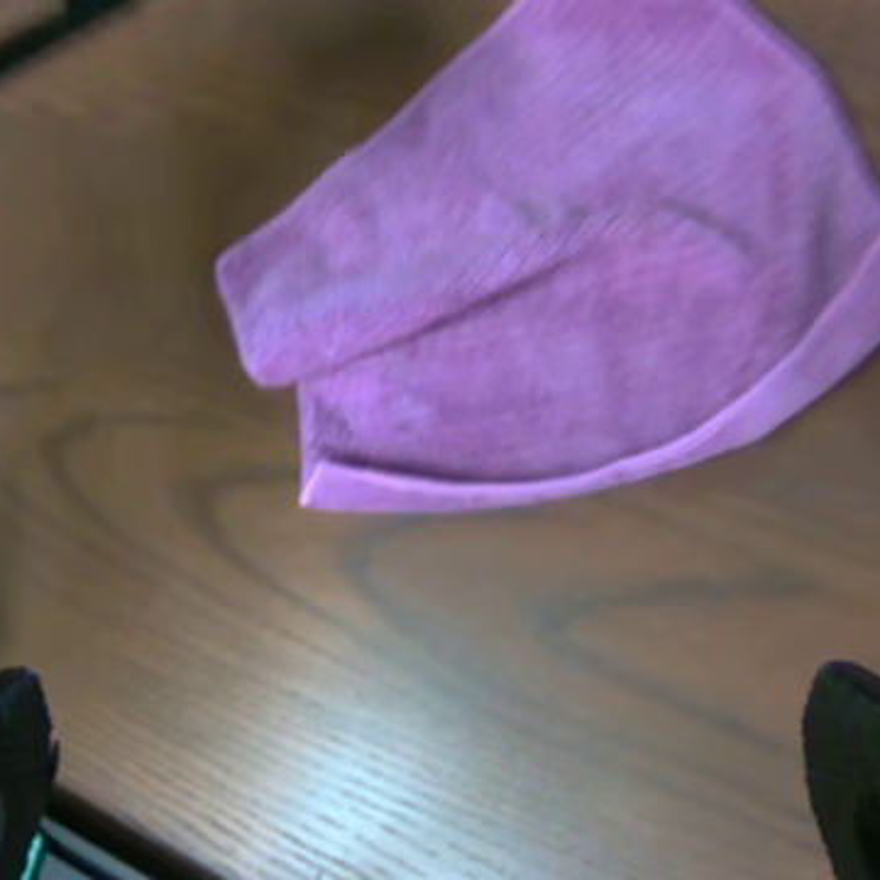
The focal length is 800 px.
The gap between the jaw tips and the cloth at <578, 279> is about 30.6 cm.
